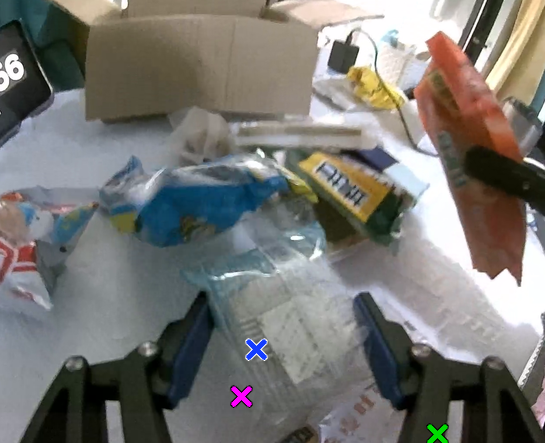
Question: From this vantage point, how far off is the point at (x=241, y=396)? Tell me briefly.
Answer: About 13.2 cm from the camera.

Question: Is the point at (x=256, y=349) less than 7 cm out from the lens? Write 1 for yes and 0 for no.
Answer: 0

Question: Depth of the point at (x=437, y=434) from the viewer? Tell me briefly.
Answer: Its depth is about 3.7 cm.

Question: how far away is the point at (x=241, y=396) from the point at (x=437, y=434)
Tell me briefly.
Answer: Somewhere around 12.3 cm.

